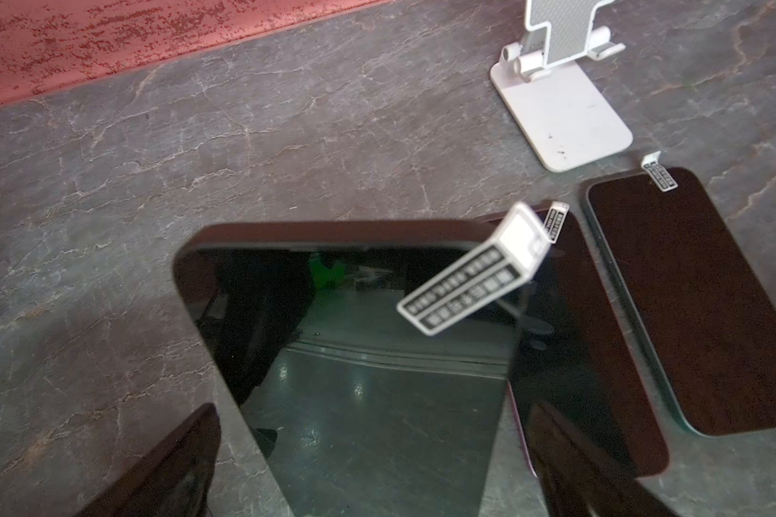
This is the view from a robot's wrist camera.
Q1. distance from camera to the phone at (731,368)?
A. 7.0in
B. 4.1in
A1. A

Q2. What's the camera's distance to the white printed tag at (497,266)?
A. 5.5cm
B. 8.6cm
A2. A

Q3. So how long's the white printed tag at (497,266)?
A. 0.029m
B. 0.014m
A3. A

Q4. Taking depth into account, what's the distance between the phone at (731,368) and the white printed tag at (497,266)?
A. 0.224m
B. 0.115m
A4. A

